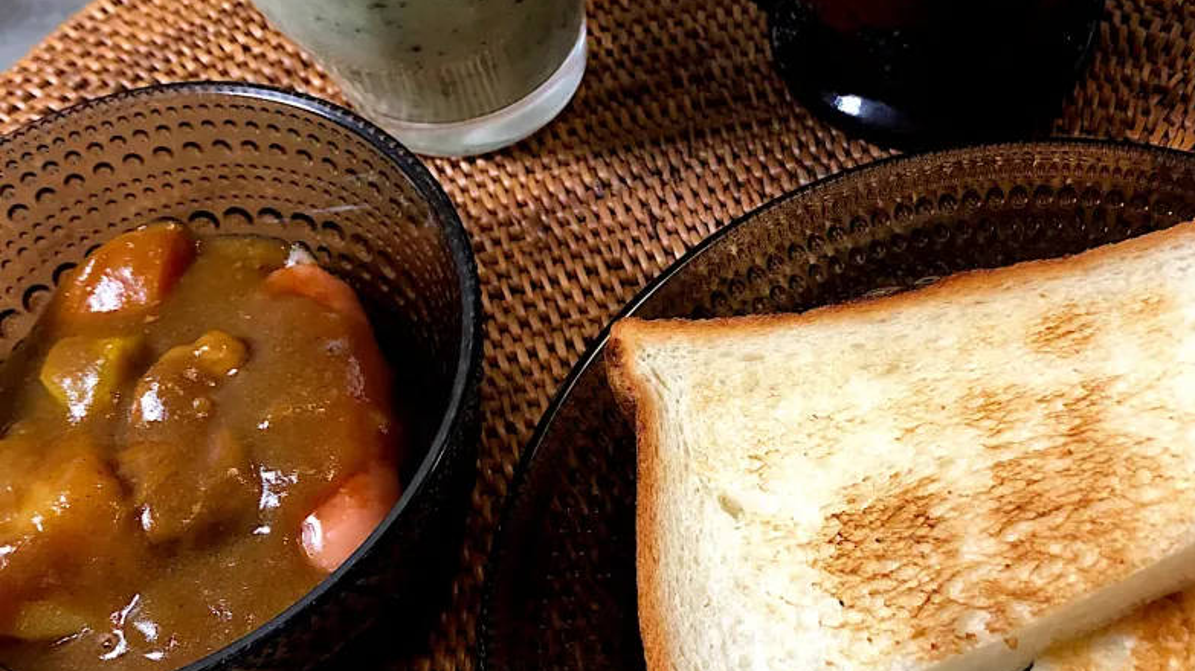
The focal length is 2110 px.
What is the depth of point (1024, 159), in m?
0.41
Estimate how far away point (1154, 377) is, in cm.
38.8
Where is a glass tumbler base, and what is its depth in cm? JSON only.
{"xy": [495, 121], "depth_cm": 48.0}
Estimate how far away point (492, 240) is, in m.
0.47
